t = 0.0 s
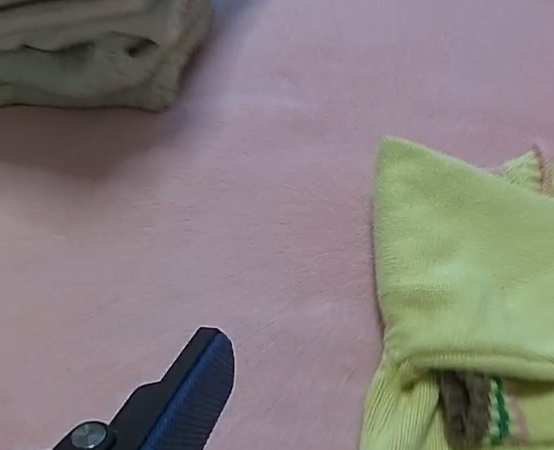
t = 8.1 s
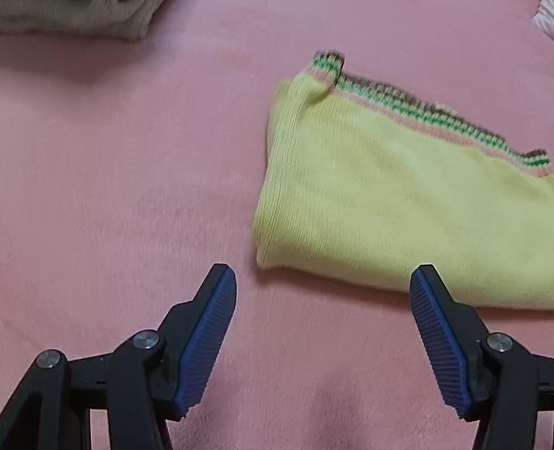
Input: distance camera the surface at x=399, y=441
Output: 18.5 cm
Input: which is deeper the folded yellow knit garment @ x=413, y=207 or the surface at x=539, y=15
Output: the surface at x=539, y=15
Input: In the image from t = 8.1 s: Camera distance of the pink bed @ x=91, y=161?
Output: 22.9 cm
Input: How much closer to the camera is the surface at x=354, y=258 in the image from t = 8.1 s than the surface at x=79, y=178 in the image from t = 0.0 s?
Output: 8.7 cm
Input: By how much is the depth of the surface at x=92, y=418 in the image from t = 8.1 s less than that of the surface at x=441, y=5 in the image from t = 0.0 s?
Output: 25.2 cm
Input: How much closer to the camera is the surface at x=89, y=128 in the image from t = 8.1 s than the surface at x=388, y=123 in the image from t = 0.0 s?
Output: 7.3 cm
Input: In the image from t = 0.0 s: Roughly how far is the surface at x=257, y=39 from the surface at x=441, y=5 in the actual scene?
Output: 18.1 cm
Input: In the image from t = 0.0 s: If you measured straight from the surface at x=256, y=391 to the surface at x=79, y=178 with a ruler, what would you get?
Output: 17.1 cm
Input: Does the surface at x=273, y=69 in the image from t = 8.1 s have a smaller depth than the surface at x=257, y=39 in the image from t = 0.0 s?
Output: yes
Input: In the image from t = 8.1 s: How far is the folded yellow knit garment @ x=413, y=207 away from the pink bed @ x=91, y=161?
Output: 23.5 cm
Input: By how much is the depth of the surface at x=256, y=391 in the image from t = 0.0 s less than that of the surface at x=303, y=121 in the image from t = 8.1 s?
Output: 4.5 cm
